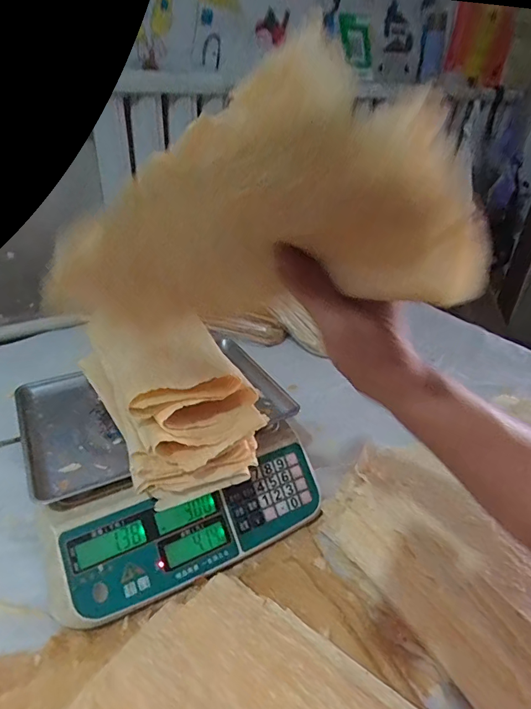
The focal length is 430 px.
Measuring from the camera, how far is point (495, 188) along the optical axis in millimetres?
1818

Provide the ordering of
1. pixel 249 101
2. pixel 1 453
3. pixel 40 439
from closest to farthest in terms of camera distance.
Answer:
pixel 249 101
pixel 40 439
pixel 1 453

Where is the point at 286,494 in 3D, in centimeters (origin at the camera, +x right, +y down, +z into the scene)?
(2.6, 17.8, 54.4)

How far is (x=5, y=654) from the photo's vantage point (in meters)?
0.420

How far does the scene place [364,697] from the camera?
364 mm

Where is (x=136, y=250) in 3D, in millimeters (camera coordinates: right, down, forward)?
(-81, -66, 269)

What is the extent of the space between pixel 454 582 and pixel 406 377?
262 mm

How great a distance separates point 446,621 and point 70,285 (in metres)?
0.433

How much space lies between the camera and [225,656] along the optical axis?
388 millimetres

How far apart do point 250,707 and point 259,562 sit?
157 mm

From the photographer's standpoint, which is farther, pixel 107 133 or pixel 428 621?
pixel 107 133

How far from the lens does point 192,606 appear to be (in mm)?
427

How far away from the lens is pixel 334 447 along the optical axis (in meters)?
0.718

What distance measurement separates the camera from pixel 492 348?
94.9cm

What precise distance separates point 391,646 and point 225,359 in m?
0.345

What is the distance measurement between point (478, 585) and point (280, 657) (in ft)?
0.636

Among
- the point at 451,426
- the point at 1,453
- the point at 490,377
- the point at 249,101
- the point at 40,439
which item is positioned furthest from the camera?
the point at 490,377

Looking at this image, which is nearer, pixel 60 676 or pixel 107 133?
pixel 60 676

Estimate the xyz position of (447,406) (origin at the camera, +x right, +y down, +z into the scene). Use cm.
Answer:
(11.3, 3.2, 26.6)

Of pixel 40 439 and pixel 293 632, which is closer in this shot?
pixel 293 632

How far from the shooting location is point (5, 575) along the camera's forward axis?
0.480 meters

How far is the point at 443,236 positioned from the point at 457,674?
1.297 ft

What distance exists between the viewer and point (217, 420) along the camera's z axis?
1.532ft
